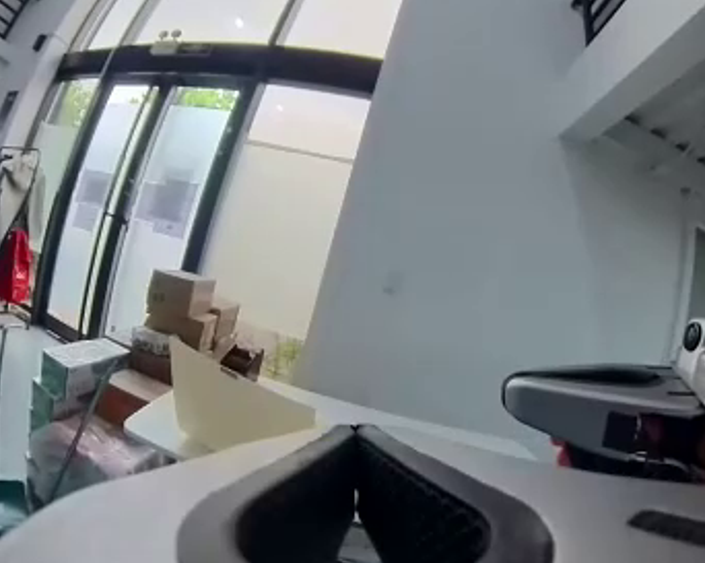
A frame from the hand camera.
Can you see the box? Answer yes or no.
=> yes
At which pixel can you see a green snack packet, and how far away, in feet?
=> This photo doesn't show any green snack packet.
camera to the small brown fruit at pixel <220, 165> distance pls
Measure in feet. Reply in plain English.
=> No small brown fruit in view, so I can't say.
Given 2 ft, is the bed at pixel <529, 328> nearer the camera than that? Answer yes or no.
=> I can't find the bed in this picture.
